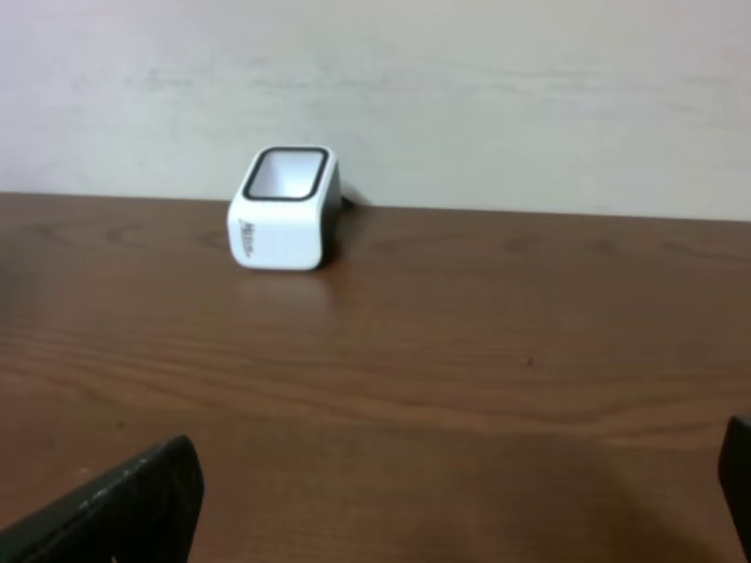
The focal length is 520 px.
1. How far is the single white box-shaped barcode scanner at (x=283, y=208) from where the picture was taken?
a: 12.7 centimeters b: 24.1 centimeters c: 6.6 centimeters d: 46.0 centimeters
d
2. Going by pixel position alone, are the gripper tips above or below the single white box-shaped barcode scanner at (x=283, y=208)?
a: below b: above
a
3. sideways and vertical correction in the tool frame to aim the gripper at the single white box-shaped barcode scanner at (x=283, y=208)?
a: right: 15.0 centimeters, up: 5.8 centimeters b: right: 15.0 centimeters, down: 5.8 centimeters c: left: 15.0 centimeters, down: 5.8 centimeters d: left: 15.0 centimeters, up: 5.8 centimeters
c
